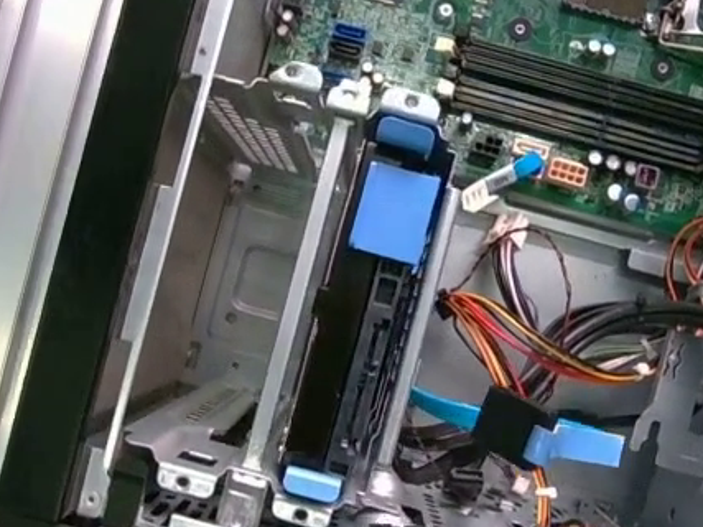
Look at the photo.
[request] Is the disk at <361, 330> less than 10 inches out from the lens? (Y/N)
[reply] Y.
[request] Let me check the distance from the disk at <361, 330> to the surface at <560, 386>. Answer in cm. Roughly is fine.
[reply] About 19 centimeters apart.
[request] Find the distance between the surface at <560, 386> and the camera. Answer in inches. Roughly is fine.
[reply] The surface at <560, 386> sits about 13 inches away.
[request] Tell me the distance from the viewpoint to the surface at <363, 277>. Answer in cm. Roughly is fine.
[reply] Depth: 20 centimeters.
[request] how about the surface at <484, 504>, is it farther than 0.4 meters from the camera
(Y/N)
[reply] N.
